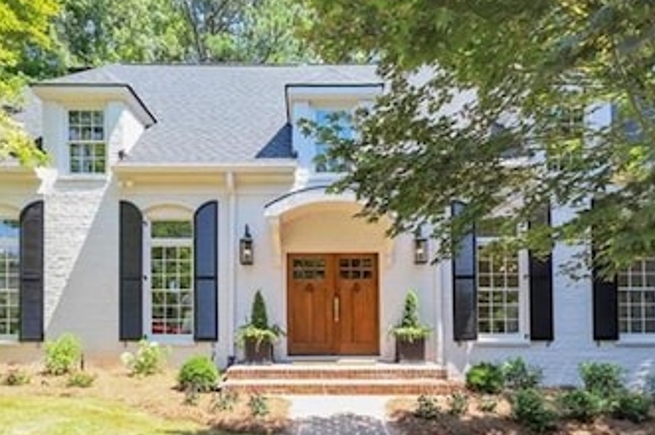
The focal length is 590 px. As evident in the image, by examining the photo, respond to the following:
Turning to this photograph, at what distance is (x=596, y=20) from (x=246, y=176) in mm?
8698

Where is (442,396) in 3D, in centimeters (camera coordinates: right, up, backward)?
(184, -291, -939)

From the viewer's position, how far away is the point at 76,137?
458 inches

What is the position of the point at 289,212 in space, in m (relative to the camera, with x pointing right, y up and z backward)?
(-0.73, 0.06, -11.01)

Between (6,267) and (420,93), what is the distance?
29.8 ft

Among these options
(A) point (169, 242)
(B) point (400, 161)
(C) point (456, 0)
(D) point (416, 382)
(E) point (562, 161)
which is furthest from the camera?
(A) point (169, 242)

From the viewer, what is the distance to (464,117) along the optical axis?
21.7 feet

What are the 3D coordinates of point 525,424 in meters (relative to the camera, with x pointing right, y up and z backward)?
(2.62, -2.78, -7.79)

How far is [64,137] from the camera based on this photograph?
11.6 m

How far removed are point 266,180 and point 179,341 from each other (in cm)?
357

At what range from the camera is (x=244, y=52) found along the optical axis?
2419cm

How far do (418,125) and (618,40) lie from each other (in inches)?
111

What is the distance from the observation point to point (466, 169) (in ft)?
19.9

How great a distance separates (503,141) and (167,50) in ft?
62.6

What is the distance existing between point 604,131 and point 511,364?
5477 millimetres

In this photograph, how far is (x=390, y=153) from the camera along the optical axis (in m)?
6.43

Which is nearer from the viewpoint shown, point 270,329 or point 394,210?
point 394,210

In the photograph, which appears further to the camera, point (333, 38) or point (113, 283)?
point (113, 283)

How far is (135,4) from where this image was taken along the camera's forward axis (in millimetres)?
21210

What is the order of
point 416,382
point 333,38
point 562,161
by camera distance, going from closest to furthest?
point 333,38 < point 562,161 < point 416,382

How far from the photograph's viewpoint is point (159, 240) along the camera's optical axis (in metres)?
11.5

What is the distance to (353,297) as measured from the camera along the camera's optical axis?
1189cm

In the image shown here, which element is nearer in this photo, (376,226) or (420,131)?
(420,131)
